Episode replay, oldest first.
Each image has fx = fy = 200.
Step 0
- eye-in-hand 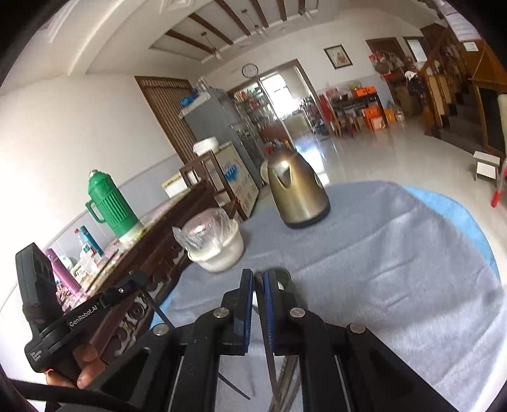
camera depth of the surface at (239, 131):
2.83 m.
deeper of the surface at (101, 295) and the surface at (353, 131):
The surface at (353, 131).
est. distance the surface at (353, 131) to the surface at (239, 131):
2.45 m.
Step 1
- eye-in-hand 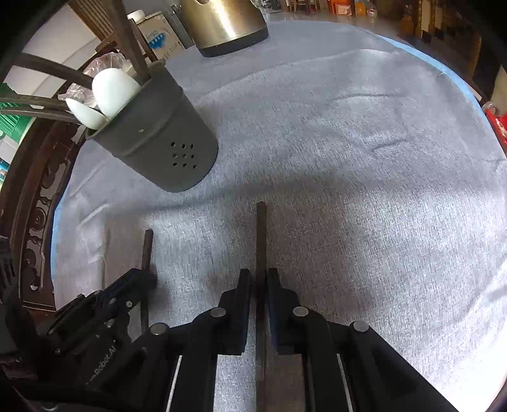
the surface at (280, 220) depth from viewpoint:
0.14 m.
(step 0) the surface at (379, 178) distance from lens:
1.62 m.
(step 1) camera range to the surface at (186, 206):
0.17 m.
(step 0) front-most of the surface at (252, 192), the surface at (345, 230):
The surface at (345, 230).
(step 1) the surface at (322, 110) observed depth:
0.16 m.
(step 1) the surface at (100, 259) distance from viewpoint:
0.19 m.
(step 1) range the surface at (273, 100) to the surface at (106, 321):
0.25 m.
